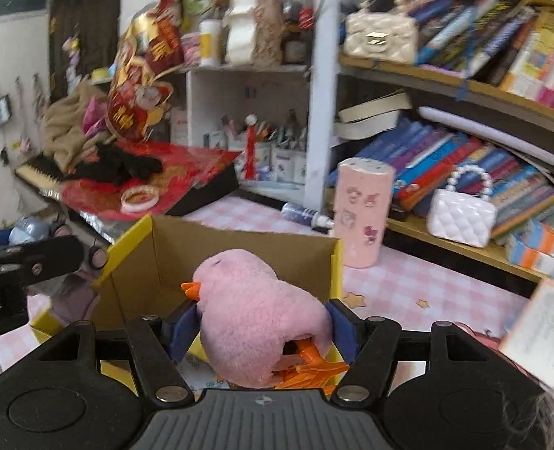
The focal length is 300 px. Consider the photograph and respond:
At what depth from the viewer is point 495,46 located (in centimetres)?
39.2

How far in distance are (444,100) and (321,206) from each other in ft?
1.12

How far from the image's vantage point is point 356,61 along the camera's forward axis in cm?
49.5

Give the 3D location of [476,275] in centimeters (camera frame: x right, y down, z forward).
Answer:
(39.8, 9.7, 51.4)

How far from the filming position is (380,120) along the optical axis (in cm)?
54.7

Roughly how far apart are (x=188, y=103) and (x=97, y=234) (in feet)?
1.55

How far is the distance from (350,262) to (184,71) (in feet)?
2.23

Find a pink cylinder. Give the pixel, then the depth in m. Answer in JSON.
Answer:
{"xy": [361, 213], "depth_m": 0.466}

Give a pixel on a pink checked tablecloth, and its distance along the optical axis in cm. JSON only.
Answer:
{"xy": [405, 283], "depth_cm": 47.8}

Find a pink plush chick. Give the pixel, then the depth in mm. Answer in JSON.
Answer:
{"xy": [252, 312], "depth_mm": 113}

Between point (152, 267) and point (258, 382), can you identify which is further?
point (152, 267)

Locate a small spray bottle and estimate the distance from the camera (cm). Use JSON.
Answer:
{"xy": [306, 213], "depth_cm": 62.2}

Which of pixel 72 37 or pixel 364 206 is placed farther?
pixel 72 37

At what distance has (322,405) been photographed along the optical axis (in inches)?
2.12

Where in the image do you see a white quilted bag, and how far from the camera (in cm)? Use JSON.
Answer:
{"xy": [460, 213], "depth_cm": 49.8}

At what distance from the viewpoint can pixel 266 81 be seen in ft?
3.04

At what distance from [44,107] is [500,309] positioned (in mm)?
2906

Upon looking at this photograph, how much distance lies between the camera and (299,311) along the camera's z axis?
0.12m

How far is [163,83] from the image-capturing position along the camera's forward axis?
2.482 ft

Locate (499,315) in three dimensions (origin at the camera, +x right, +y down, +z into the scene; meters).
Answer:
(0.376, 0.148, 0.401)

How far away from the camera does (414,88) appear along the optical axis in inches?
21.05

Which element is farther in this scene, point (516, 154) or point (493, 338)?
point (516, 154)
